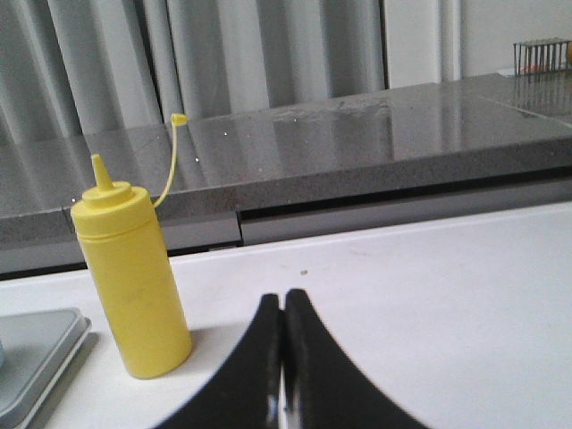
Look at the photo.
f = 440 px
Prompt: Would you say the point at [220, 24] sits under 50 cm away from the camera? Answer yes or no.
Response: No.

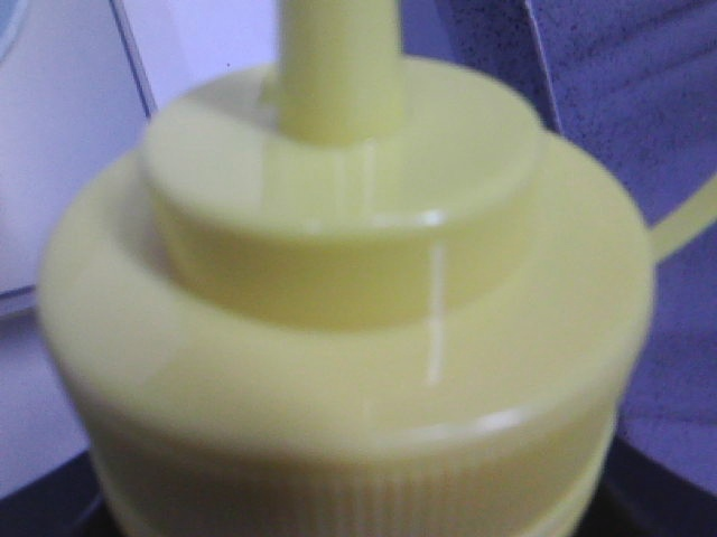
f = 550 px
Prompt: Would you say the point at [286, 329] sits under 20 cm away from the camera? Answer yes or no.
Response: Yes.

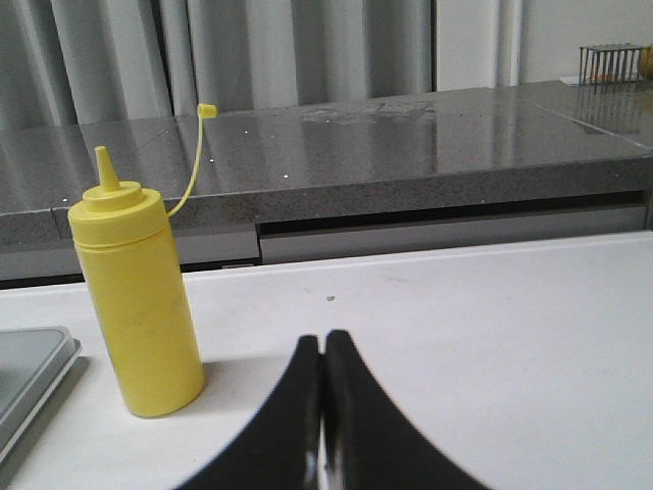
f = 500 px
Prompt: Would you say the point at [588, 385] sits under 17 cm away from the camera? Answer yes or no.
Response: No.

